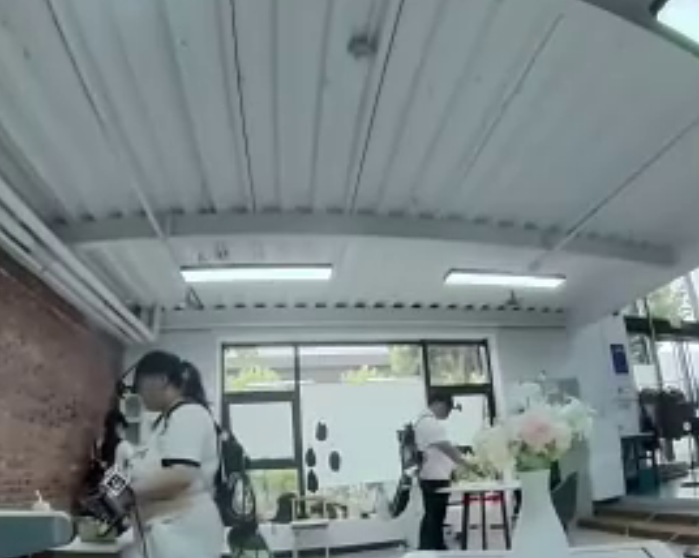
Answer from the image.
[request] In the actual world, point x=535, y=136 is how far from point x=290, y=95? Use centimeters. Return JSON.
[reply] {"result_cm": 154.3}
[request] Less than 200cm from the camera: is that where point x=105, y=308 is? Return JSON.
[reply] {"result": false}
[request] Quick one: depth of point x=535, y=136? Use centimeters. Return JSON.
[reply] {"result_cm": 248.0}
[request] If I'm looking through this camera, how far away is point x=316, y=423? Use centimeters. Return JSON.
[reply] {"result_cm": 452.7}
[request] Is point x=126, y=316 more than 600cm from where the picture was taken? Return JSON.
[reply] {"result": false}
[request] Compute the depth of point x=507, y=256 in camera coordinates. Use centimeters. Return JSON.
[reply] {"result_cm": 392.6}
